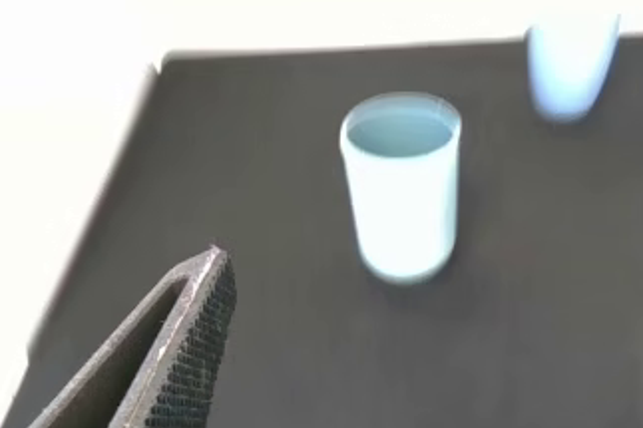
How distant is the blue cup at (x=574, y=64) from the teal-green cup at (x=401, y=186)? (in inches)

Just about 9.6in.

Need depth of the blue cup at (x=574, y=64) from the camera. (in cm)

52.4cm.

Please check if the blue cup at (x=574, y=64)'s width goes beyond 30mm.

yes

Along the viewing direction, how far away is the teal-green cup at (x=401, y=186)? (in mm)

It's 369mm away.

